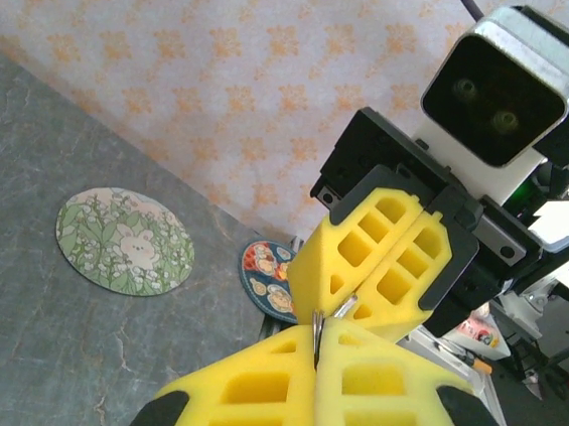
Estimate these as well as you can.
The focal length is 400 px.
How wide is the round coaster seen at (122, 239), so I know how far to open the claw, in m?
about 0.179 m
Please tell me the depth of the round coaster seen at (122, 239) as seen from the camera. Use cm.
about 51.9 cm
